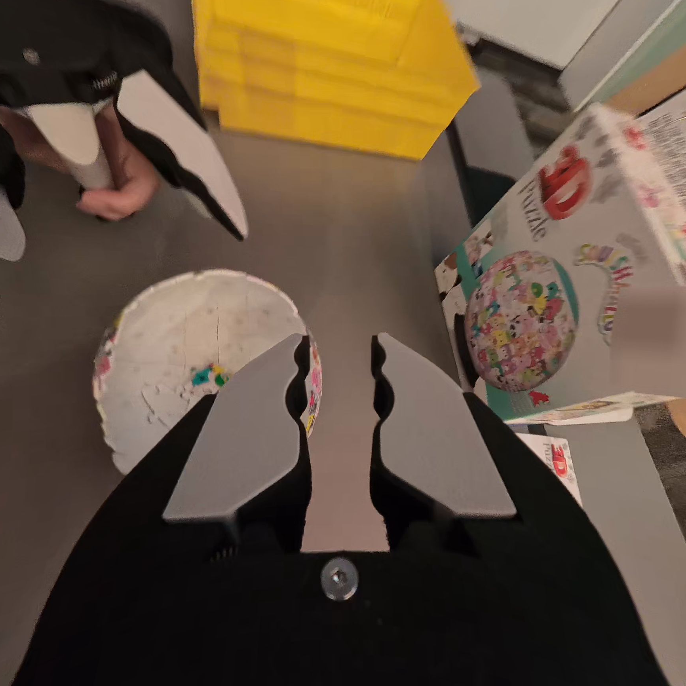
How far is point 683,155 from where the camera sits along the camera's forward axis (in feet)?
0.86

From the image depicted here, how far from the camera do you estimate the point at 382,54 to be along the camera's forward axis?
1.626 ft

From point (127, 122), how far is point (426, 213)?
0.34 metres

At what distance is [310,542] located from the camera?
237 mm

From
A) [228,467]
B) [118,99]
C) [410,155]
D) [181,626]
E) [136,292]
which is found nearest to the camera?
[181,626]

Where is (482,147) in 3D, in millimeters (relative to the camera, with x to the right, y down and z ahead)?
(225, -313, 528)

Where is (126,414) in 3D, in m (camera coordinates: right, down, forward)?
(-0.114, 0.038, 0.167)

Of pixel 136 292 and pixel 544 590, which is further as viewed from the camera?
pixel 136 292

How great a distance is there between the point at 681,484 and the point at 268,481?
2.08 metres

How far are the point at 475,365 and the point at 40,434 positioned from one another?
35.6 cm

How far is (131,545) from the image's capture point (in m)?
0.06

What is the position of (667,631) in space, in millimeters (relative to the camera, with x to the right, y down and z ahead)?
(316, 282, 296)

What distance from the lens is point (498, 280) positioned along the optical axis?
294mm

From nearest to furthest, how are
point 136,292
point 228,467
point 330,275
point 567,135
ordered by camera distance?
point 228,467 < point 567,135 < point 136,292 < point 330,275

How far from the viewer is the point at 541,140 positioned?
2212 mm

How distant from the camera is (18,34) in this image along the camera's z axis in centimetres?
15.1

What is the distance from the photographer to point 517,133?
579mm

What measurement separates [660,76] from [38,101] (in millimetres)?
454

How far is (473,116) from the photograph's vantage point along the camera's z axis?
553 millimetres

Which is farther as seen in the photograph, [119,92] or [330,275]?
[330,275]

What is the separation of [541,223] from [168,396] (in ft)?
0.97

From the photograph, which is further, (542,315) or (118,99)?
(542,315)

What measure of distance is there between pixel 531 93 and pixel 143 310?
3.28 m
